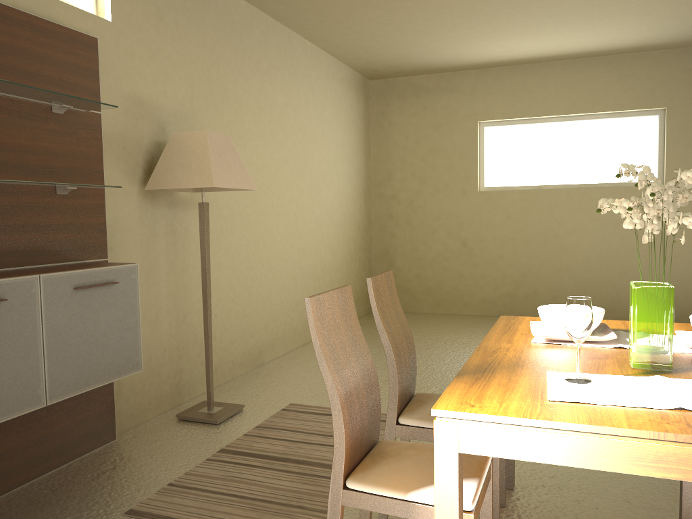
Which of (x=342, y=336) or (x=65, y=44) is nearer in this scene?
(x=342, y=336)

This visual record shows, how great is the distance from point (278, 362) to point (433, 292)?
296cm

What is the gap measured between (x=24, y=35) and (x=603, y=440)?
9.77 ft

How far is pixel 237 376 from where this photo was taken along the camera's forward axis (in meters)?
4.75

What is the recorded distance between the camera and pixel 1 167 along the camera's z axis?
8.99ft

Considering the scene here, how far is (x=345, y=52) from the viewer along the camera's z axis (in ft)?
20.9

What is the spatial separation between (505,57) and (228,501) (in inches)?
225

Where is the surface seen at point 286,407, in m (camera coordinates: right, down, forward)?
(-0.40, 0.98, 3.96)

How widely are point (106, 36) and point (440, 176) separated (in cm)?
480

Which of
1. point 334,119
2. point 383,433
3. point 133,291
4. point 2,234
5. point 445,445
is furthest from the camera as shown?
point 334,119

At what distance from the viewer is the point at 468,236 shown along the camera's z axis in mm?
7389

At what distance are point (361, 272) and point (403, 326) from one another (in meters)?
4.87

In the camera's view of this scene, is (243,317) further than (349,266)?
No

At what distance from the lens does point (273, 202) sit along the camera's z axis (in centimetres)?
528

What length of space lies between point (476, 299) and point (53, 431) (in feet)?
17.6

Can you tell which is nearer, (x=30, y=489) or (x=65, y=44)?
(x=30, y=489)

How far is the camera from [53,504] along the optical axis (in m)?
2.67

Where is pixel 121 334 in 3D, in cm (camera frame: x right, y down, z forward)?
(-112, 37, 299)

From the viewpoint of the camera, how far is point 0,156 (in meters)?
2.74

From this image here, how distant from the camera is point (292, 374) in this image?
190 inches

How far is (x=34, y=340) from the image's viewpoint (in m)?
2.51

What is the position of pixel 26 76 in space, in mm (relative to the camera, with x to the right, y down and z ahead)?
(-1526, -875, 2859)

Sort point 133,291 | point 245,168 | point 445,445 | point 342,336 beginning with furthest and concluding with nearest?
1. point 245,168
2. point 133,291
3. point 342,336
4. point 445,445
